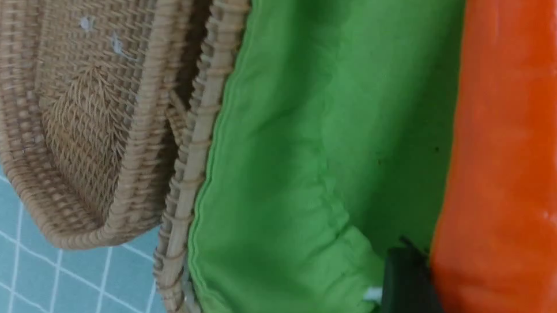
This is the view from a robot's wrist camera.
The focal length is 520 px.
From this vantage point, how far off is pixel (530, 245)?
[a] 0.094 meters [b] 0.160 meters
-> a
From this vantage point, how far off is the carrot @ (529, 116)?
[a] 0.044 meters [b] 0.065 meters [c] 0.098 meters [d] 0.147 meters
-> c
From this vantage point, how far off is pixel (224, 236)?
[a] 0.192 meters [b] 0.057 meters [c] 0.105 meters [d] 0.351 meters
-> a
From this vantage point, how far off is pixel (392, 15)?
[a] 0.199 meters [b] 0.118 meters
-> a
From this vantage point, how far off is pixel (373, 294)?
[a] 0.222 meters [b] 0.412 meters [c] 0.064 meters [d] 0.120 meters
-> a
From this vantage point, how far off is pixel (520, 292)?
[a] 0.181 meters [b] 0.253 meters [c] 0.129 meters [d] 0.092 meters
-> d
